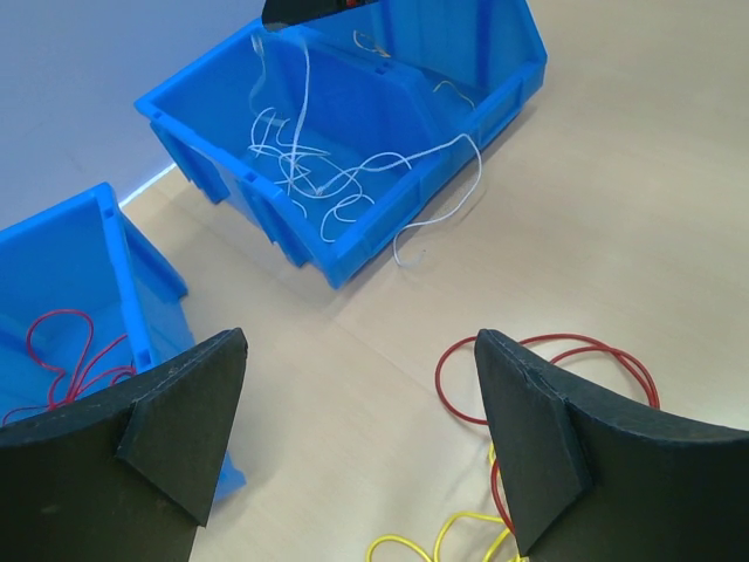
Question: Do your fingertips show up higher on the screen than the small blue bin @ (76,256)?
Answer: no

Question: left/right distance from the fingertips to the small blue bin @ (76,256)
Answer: 24.0 cm left

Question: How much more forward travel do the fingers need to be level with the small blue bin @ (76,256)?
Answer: ~17.3 cm

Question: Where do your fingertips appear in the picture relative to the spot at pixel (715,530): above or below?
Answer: above

